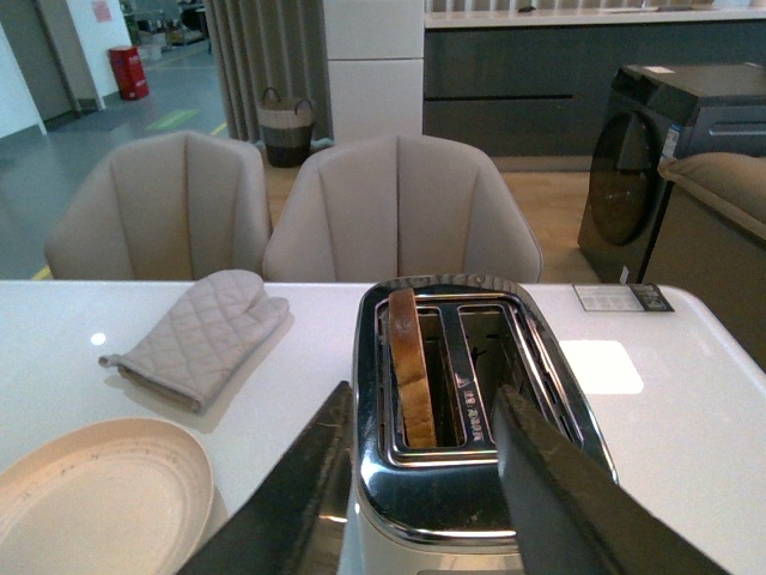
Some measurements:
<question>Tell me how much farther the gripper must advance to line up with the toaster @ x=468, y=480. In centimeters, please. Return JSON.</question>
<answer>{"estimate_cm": 10}</answer>
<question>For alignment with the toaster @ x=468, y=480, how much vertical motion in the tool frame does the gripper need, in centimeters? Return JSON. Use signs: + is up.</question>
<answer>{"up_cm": -15}</answer>
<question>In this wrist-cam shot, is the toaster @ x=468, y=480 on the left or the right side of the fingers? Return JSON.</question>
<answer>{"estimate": "right"}</answer>
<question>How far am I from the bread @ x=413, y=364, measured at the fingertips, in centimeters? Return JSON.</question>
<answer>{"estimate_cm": 20}</answer>
